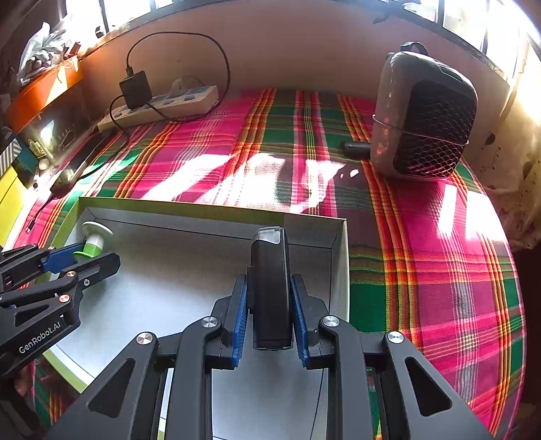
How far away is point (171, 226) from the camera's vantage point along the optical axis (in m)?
0.16

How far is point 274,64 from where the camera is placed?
323 mm

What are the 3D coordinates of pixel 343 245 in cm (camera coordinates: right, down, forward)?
(4.2, 1.5, 11.8)

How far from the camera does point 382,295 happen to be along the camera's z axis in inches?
5.09

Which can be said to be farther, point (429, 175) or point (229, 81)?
point (229, 81)

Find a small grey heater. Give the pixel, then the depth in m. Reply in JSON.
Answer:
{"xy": [425, 119], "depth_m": 0.132}

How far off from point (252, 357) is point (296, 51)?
43.2 cm

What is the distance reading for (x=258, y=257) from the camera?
0.11 metres

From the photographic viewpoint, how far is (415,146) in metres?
0.15

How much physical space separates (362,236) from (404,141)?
0.09 metres

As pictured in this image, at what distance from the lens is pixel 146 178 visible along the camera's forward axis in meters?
0.21

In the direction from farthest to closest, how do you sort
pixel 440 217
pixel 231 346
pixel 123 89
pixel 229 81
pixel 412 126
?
1. pixel 229 81
2. pixel 123 89
3. pixel 440 217
4. pixel 412 126
5. pixel 231 346

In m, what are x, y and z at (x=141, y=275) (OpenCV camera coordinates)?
(-0.100, 0.042, 0.140)

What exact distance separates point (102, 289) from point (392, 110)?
286mm

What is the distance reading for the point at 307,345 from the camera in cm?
6.6

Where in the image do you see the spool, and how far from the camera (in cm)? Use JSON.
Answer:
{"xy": [91, 246], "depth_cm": 12.6}

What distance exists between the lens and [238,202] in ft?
0.59

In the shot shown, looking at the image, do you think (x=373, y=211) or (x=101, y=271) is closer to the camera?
(x=101, y=271)

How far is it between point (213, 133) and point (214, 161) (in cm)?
6.4
